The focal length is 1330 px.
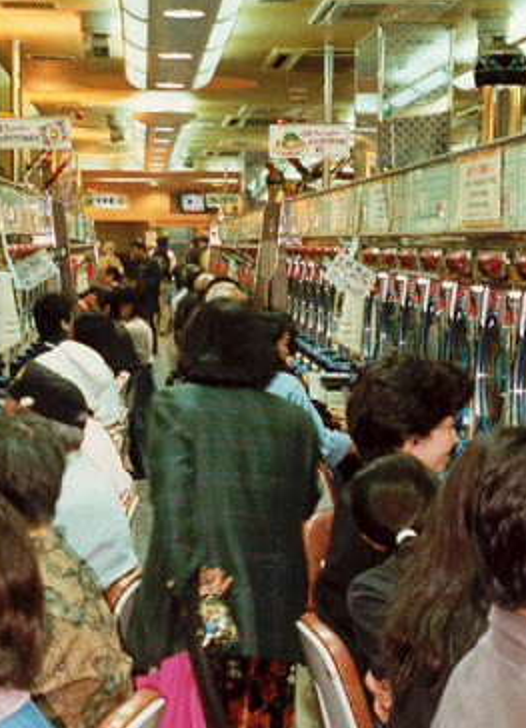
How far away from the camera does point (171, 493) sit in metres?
3.55

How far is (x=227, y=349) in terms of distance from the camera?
3.61 metres

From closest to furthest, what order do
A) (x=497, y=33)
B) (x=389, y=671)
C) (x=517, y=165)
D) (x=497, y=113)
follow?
(x=389, y=671), (x=517, y=165), (x=497, y=113), (x=497, y=33)

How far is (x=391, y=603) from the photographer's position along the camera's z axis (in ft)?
8.98

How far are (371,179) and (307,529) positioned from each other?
465 cm

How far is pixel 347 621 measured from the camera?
3519 mm

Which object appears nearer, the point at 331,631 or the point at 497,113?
the point at 331,631

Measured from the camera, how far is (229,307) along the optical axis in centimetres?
367

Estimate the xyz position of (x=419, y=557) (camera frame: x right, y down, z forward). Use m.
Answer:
(0.28, 0.34, 2.36)

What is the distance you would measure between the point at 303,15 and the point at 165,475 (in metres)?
7.73

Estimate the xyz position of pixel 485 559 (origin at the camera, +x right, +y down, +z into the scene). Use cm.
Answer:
(31, 28, 189)

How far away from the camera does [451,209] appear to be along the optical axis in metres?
5.89

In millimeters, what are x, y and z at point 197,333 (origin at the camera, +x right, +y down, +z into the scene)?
(-183, -85, 3681)

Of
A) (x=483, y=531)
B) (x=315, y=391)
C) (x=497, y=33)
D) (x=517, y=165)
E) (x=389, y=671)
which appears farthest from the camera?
(x=497, y=33)

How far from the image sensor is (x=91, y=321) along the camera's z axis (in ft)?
25.0

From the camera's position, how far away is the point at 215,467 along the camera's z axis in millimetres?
3549

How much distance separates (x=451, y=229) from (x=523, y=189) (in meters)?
1.10

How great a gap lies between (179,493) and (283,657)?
53 cm

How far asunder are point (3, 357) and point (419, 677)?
284 inches

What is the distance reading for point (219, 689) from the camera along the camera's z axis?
11.5 feet

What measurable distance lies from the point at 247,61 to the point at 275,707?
10.3 meters

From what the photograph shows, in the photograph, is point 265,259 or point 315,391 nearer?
point 315,391

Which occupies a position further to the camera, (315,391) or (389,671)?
(315,391)
